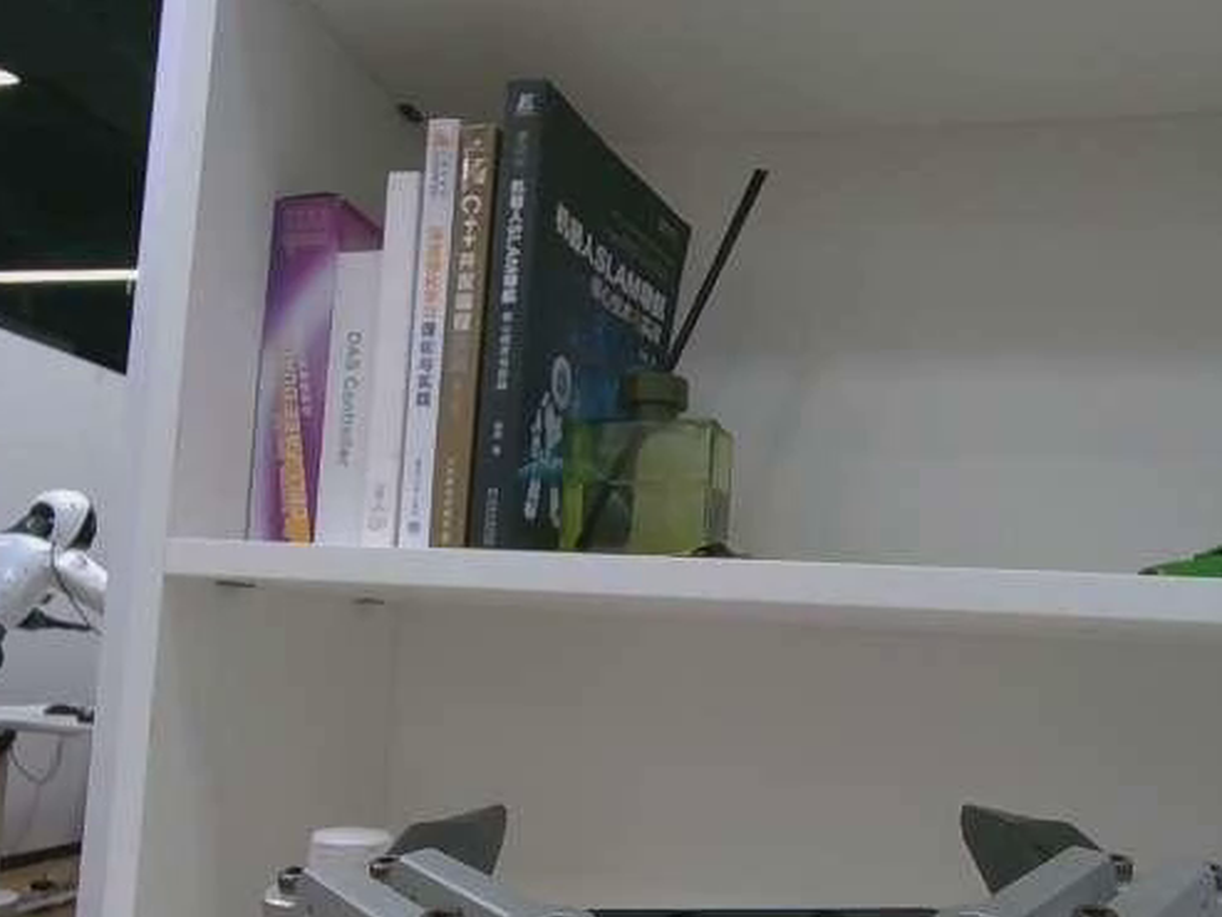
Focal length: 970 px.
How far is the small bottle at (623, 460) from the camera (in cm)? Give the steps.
Actual size ≈ 9.3 cm
Opposite edges: (566, 458), (730, 466)
Size in pixels = √((730 - 566)² + (466 - 458)²) = 164 px
Depth = focal length · actual size / size in pixels = 970 · 9.3 / 164 = 55.0 cm
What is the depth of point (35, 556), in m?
2.590
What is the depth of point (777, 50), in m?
0.573
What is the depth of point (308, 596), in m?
0.588
